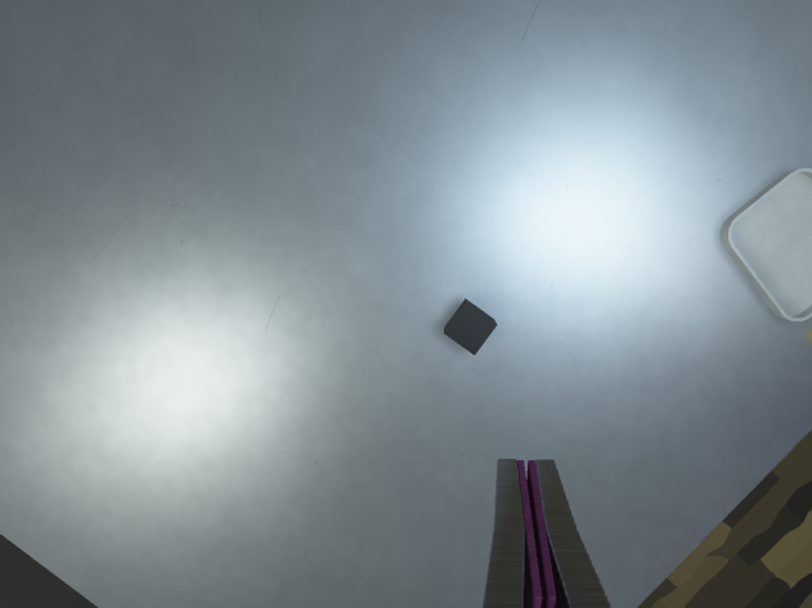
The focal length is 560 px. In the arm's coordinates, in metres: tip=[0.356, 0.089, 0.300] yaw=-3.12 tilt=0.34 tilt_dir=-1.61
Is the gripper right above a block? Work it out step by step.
Block: pixel (470, 327)
Where the gripper would land: (478, 329)
Offset right in the image: about -0.006 m
Offset up in the image: about 0.002 m
Image right, in the arm's axes = (cos(yaw), sin(yaw)) = (cos(-3.12), sin(-3.12)) = (-1.000, -0.022)
Image up, in the arm's axes = (-sin(yaw), cos(yaw)) = (0.022, -1.000)
Move = offset right * image right + offset up * image up = -0.006 * (-1.000, -0.022) + 0.002 * (0.022, -1.000) = (0.006, -0.002) m
Target = tip + move = (0.356, 0.089) + (0.006, -0.002) = (0.362, 0.087) m
Length of the move = sqrt(0.006^2 + (-0.002)^2) = 0.006 m
Lined up (within 0.02 m)? 0.006 < 0.02, so yes
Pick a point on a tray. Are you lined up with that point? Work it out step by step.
Tray: pixel (797, 244)
Where the gripper would land: (478, 329)
Offset right in the image: about 0.238 m
Offset up in the image: about 0.063 m
Image right, in the arm's axes = (cos(yaw), sin(yaw)) = (cos(-3.12), sin(-3.12)) = (-1.000, -0.022)
Image up, in the arm's axes = (-sin(yaw), cos(yaw)) = (0.022, -1.000)
Move = offset right * image right + offset up * image up = 0.238 * (-1.000, -0.022) + 0.063 * (0.022, -1.000) = (-0.237, -0.068) m
Target = tip + move = (0.356, 0.089) + (-0.237, -0.068) = (0.119, 0.021) m
Length of the move = sqrt((-0.237)^2 + (-0.068)^2) = 0.247 m
Lined up (within 0.02 m)? 0.247 >= 0.02, so no
